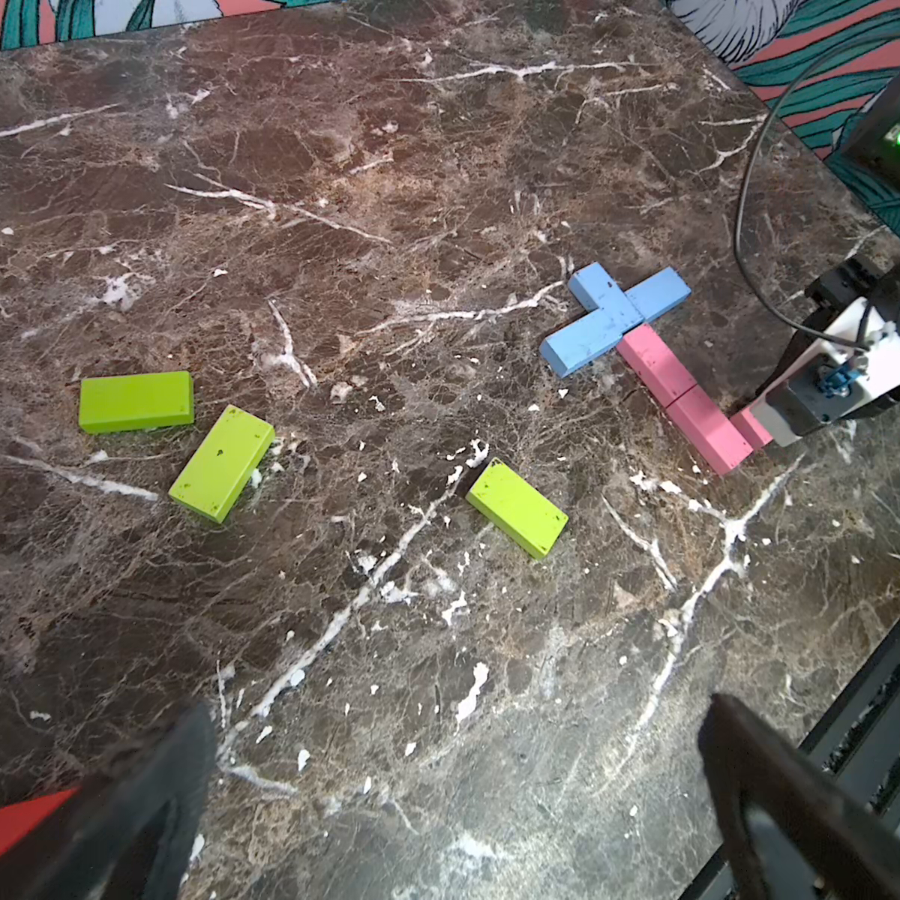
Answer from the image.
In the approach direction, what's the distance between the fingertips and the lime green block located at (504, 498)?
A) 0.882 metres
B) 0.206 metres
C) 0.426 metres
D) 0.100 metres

B) 0.206 metres

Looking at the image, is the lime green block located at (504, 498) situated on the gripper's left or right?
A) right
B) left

A) right

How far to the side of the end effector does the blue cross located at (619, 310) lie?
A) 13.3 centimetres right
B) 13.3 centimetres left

A) 13.3 centimetres right

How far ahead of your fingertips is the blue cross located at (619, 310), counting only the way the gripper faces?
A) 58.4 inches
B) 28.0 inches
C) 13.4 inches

C) 13.4 inches

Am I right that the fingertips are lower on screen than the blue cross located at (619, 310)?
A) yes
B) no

A) yes

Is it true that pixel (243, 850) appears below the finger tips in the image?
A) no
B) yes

B) yes

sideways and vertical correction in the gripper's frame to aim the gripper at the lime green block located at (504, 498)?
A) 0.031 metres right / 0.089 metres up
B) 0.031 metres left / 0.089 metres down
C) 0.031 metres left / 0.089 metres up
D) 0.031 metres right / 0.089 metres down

D) 0.031 metres right / 0.089 metres down

